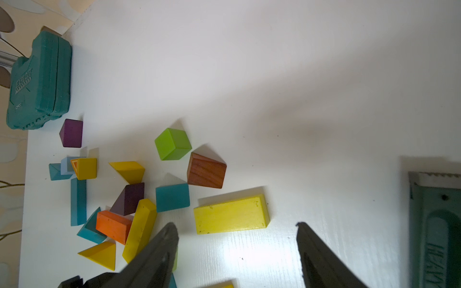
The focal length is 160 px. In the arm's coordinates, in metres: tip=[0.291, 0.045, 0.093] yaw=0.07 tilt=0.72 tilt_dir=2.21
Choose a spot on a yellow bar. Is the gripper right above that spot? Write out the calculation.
Yellow bar: at (242, 214)
Spot straight below the gripper: (269, 201)
Offset right in the picture ≈ -0.026 m
Offset up in the picture ≈ -0.012 m
Picture right, in the arm's axes = (cos(yaw), sin(yaw)) = (cos(0.07), sin(0.07)) = (0.998, 0.070)
Picture up, in the arm's axes = (-sin(yaw), cos(yaw)) = (-0.070, 0.998)
Move = offset right × picture right + offset up × picture up = -0.026 × (0.998, 0.070) + (-0.012) × (-0.070, 0.998) = (-0.025, -0.014) m
Goal = tip + move = (0.291, 0.045) + (-0.025, -0.014) = (0.266, 0.031) m
Length of the move = √((-0.025)² + (-0.014)²) = 0.029 m
Lined up (within 0.02 m)? 0.029 ≥ 0.02, so no
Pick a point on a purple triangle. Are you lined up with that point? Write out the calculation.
Purple triangle: at (124, 207)
Spot straight below the gripper: (269, 201)
Offset right in the picture ≈ -0.214 m
Offset up in the picture ≈ -0.024 m
Picture right, in the arm's axes = (cos(yaw), sin(yaw)) = (cos(0.07), sin(0.07)) = (0.998, 0.070)
Picture up, in the arm's axes = (-sin(yaw), cos(yaw)) = (-0.070, 0.998)
Move = offset right × picture right + offset up × picture up = -0.214 × (0.998, 0.070) + (-0.024) × (-0.070, 0.998) = (-0.212, -0.039) m
Goal = tip + move = (0.291, 0.045) + (-0.212, -0.039) = (0.079, 0.006) m
Length of the move = √((-0.212)² + (-0.039)²) = 0.216 m
Lined up (within 0.02 m)? 0.216 ≥ 0.02, so no
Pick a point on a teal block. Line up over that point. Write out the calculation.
Teal block: at (172, 196)
Spot straight below the gripper: (269, 201)
Offset right in the picture ≈ -0.127 m
Offset up in the picture ≈ -0.003 m
Picture right, in the arm's axes = (cos(yaw), sin(yaw)) = (cos(0.07), sin(0.07)) = (0.998, 0.070)
Picture up, in the arm's axes = (-sin(yaw), cos(yaw)) = (-0.070, 0.998)
Move = offset right × picture right + offset up × picture up = -0.127 × (0.998, 0.070) + (-0.003) × (-0.070, 0.998) = (-0.127, -0.012) m
Goal = tip + move = (0.291, 0.045) + (-0.127, -0.012) = (0.164, 0.033) m
Length of the move = √((-0.127)² + (-0.012)²) = 0.128 m
Lined up before moving (within 0.02 m)? 0.128 ≥ 0.02, so no
